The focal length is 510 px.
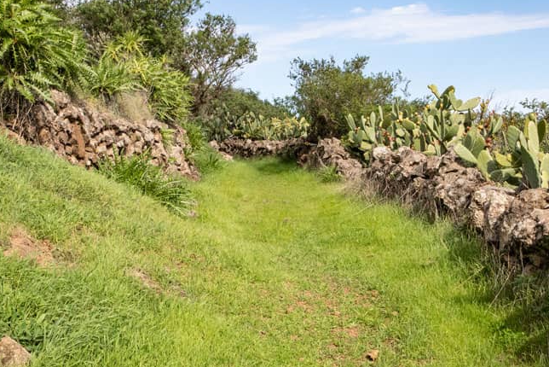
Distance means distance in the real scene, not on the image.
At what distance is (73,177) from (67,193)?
0.65 m

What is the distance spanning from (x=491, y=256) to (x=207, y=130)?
19866 millimetres

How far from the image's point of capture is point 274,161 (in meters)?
20.1

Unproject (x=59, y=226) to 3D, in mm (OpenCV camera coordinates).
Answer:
(-2157, 433, 5071)

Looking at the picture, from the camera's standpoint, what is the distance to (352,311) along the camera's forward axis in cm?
518

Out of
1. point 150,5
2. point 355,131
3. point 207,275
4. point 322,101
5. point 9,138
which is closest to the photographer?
point 207,275

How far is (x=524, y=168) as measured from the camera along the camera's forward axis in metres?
6.39

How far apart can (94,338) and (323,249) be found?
4.03 meters

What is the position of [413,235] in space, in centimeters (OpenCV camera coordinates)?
(191, 71, 702)

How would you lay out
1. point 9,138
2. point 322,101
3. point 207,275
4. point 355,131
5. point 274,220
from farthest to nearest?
point 322,101, point 355,131, point 274,220, point 9,138, point 207,275

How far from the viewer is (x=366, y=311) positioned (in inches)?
203

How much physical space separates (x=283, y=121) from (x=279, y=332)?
2226cm

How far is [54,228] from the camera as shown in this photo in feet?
16.4

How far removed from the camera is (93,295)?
13.8ft

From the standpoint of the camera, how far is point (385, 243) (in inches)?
275

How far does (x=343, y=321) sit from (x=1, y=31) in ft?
22.7

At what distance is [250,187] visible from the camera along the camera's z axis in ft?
45.2

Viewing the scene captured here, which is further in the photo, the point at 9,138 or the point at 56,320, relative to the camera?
the point at 9,138

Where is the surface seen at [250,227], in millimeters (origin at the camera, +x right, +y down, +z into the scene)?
(-423, 764, 8805)

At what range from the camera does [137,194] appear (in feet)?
25.6

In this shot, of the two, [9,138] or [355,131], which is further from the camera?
[355,131]

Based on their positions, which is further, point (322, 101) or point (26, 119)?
point (322, 101)

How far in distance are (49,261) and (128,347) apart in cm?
127
